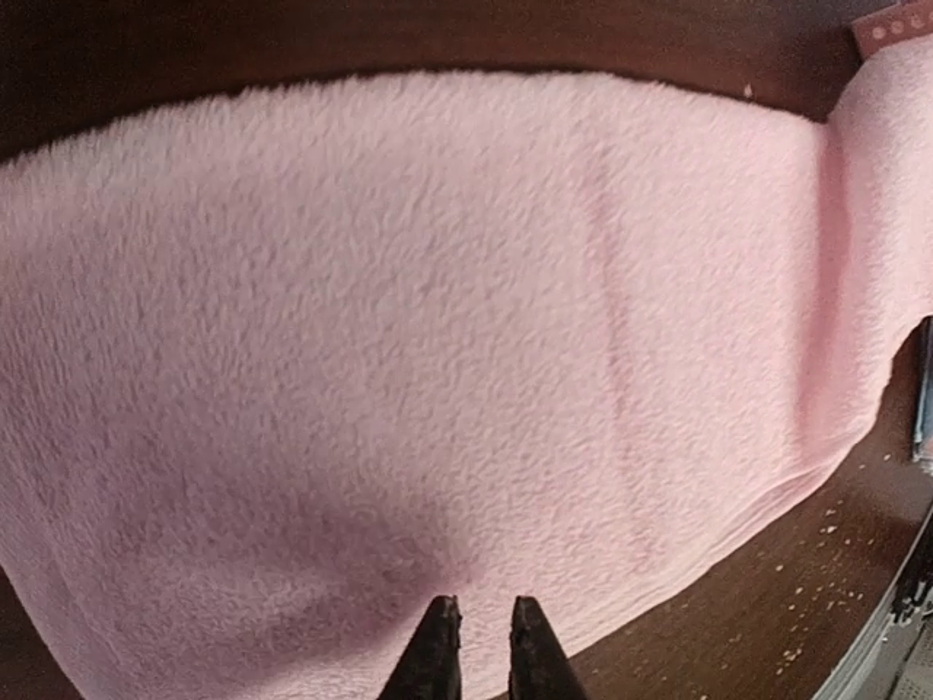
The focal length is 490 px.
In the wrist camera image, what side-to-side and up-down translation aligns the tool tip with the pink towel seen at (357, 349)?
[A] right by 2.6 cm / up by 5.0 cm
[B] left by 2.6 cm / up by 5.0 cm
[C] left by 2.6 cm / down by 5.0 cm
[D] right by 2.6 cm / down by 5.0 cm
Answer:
[B] left by 2.6 cm / up by 5.0 cm
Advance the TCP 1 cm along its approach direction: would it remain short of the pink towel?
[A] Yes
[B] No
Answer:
[A] Yes
